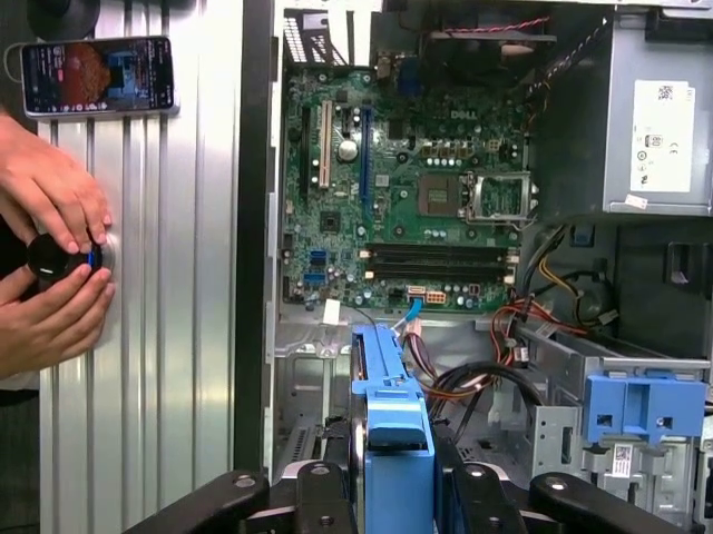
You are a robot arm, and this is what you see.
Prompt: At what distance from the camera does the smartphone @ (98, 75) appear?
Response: 456 mm.

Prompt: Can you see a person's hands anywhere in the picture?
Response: Yes, on the left

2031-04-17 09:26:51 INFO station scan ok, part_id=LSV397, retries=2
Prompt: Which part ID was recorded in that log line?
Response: LSV397

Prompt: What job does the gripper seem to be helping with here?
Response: It seems to be taking a blue part out of an open desktop computer or putting it in.

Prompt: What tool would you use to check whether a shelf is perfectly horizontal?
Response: A spirit level

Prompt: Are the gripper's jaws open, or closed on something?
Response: Closed on a blue part

